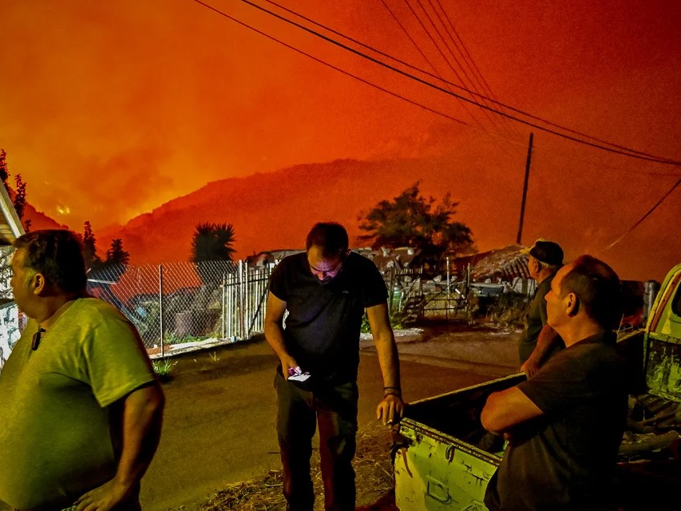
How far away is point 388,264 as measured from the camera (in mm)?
18893

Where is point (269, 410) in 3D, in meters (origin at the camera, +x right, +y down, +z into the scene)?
(-0.92, 2.01, 6.61)

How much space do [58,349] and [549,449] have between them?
71.1 inches

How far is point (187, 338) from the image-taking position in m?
11.7

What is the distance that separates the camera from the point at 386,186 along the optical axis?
47292 millimetres

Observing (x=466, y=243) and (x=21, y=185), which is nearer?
(x=21, y=185)

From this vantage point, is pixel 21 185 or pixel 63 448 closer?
pixel 63 448

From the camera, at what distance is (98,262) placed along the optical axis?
68.5 feet

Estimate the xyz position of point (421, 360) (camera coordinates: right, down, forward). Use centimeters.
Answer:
(151, 195, 950)

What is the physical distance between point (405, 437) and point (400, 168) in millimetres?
44992

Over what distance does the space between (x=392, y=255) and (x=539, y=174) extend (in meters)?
28.4

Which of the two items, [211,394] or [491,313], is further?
[491,313]

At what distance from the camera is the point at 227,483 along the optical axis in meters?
4.73

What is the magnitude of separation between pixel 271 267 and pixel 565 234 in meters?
33.4

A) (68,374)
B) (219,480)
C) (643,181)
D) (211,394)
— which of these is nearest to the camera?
(68,374)

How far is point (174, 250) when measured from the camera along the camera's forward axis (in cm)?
4240

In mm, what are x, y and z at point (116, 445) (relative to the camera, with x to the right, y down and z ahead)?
(-823, 698, 1874)

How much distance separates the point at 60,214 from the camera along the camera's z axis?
84.3 feet

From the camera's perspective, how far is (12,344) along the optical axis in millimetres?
8223

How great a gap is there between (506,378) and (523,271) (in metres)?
16.6

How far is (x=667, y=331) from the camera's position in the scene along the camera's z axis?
5.55 metres

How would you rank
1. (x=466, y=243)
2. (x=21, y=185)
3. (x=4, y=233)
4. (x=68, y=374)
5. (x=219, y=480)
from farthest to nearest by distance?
(x=466, y=243), (x=21, y=185), (x=4, y=233), (x=219, y=480), (x=68, y=374)

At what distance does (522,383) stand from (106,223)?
31.4m
